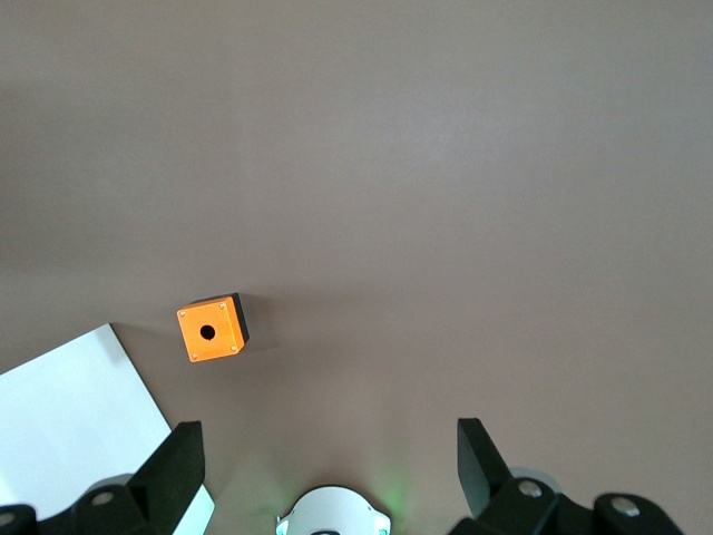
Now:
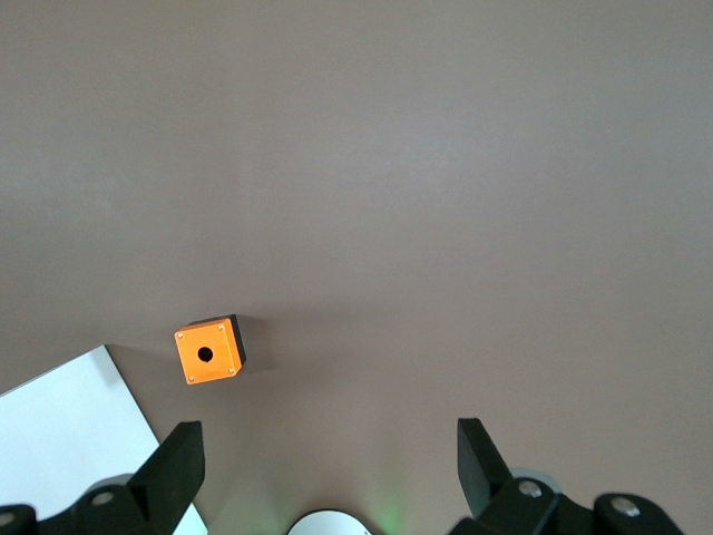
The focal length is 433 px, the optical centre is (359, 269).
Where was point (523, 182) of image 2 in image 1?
[530, 156]
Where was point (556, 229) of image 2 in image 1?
[564, 205]
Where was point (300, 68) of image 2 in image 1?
[300, 39]
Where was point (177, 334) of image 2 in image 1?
[179, 313]
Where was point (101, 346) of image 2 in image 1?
[106, 324]
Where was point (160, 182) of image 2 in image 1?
[160, 159]
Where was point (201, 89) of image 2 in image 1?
[199, 63]
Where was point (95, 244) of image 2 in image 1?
[97, 223]
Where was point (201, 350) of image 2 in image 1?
[203, 328]
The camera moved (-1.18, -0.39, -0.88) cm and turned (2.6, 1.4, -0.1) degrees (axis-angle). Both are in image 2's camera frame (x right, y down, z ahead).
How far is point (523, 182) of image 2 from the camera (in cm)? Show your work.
In image 1: (530, 156)
Lens distortion: small
With the camera's turn undone = (530, 156) rotated by (-2.6, -1.4, 0.1) degrees = (516, 178)
Parallax in x = 516 − 523 = -7 px, too small to triangulate
Estimated depth ≈ 63.5 cm
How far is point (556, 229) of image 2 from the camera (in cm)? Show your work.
In image 1: (564, 205)
Lens distortion: small
With the camera's turn undone = (564, 205) rotated by (-2.6, -1.4, 0.1) degrees = (550, 226)
Parallax in x = 550 − 556 = -6 px, too small to triangulate
Estimated depth ≈ 64.3 cm
